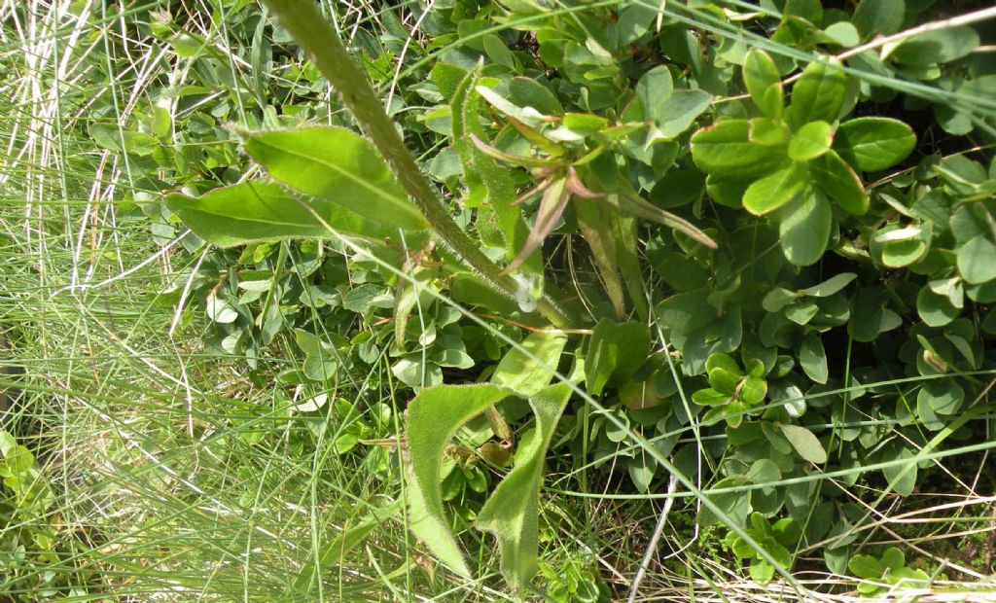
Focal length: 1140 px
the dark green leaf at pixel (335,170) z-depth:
268 mm
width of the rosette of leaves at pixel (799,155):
52 mm
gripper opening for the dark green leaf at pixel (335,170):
17 mm
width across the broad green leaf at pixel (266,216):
16 mm
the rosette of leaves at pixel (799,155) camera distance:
266 mm
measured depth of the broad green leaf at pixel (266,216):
308 mm
